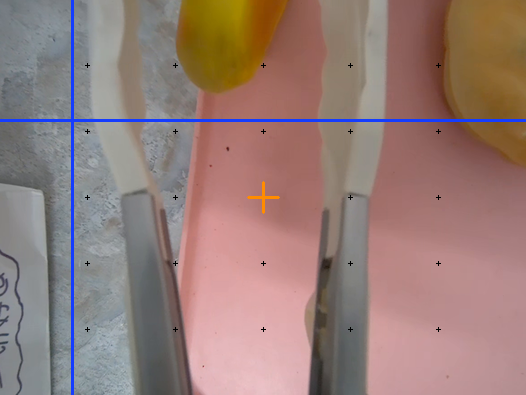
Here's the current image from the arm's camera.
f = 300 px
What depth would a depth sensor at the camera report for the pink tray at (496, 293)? Around 15 centimetres.
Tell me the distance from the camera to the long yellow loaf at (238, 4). Around 10 centimetres.
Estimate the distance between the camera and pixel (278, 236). Around 15 centimetres.
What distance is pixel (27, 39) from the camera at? Around 16 centimetres.
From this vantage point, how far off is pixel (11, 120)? Around 16 centimetres.
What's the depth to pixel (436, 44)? Around 14 centimetres.
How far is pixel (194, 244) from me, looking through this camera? Around 15 centimetres.
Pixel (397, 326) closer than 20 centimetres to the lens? Yes.
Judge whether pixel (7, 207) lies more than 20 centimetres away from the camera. No.
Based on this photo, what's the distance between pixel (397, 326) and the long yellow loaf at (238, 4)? Around 15 centimetres.
